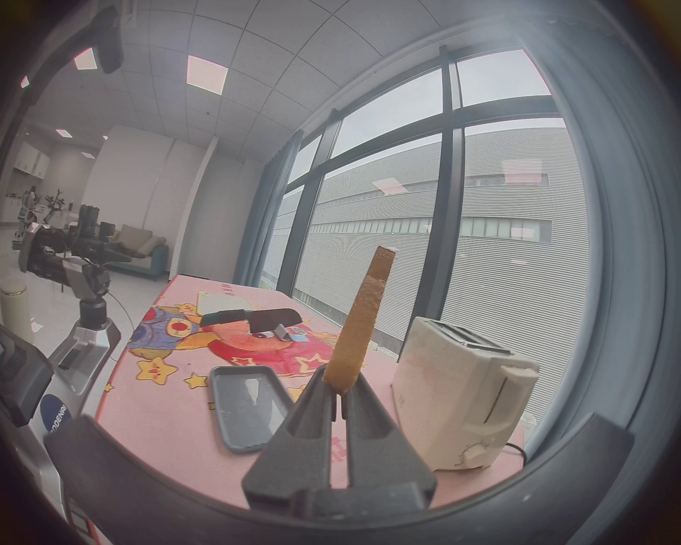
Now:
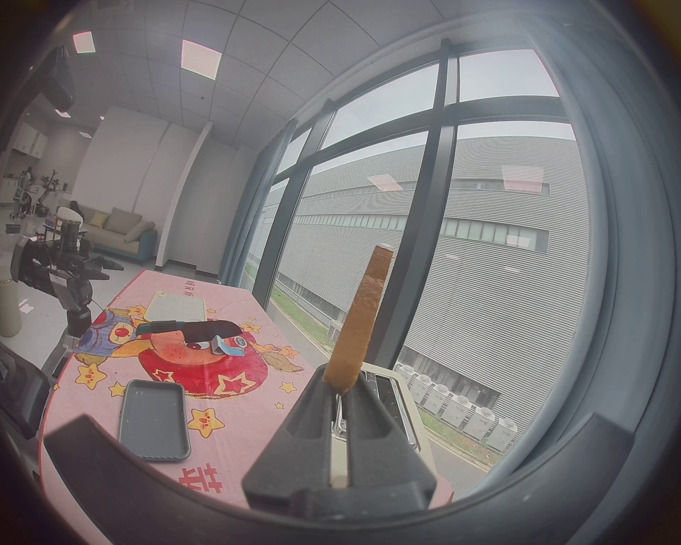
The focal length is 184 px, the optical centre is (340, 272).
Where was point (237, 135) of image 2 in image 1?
[243, 148]
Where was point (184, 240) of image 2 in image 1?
[196, 254]
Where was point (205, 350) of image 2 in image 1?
[272, 338]
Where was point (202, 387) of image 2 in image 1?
[287, 368]
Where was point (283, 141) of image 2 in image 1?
[291, 151]
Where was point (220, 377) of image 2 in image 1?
[298, 359]
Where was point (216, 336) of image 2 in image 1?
[280, 325]
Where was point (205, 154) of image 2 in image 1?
[213, 169]
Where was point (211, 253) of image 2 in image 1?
[224, 266]
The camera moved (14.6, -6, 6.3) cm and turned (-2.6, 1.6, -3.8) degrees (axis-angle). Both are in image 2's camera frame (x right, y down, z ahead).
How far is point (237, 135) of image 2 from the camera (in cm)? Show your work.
Same point in image 1: (243, 148)
Lens distortion: too large to triangulate
Depth by eye ≈ 269.0 cm
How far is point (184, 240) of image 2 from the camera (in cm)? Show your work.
Same point in image 1: (196, 254)
Lens distortion: too large to triangulate
Depth by eye ≈ 284.1 cm
